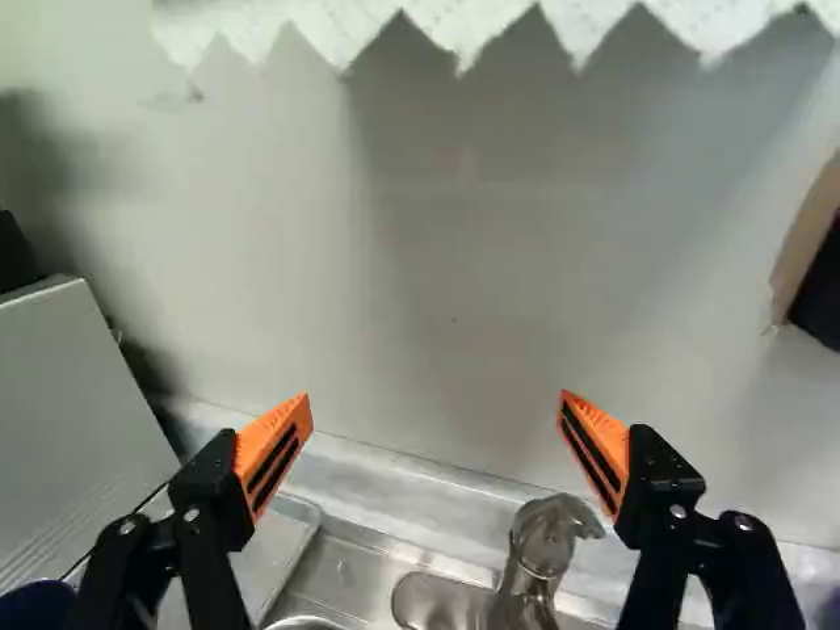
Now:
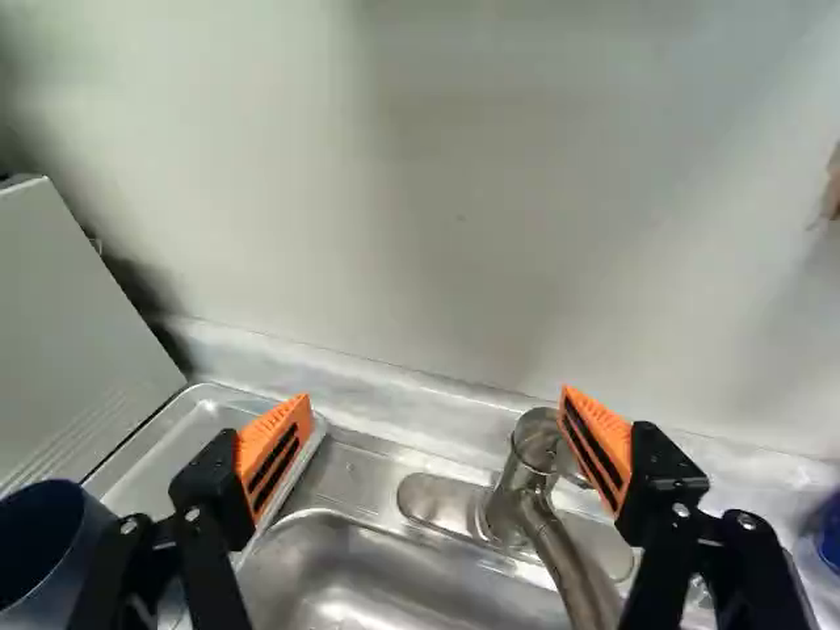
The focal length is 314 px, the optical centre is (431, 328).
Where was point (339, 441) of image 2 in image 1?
[331, 535]
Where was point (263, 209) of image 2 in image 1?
[277, 306]
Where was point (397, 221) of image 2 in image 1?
[398, 320]
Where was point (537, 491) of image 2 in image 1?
[539, 597]
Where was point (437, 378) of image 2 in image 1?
[435, 465]
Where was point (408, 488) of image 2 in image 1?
[404, 591]
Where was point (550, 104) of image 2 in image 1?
[526, 236]
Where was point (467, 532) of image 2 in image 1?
out of view
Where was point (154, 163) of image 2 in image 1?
[184, 265]
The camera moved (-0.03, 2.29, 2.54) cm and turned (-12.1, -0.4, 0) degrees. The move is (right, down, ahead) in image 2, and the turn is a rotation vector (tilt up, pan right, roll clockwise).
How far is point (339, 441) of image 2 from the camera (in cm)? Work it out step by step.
Match in image 1: (331, 535)
Lens distortion: small
With the camera's turn undone = (331, 535) rotated by (12.1, 0.4, 0) degrees = (344, 450)
Shift in y = 450 − 441 = 9 px, too small to triangulate
Estimated depth ≈ 43.2 cm
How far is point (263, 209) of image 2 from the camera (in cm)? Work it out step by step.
Match in image 1: (277, 306)
Lens distortion: small
With the camera's turn undone = (277, 306) rotated by (12.1, 0.4, 0) degrees = (274, 238)
Shift in y = 238 − 209 = 29 px
Pixels from centre = 238 − 328 = -90 px
Depth = (focal length × move down − pixels from centre × move ahead) / shift = (314 × 2.29 − (-90) × 2.54) / 29 = (719.06 − (-228.6)) / 29 = 947.66 / 29 = 32.7 cm
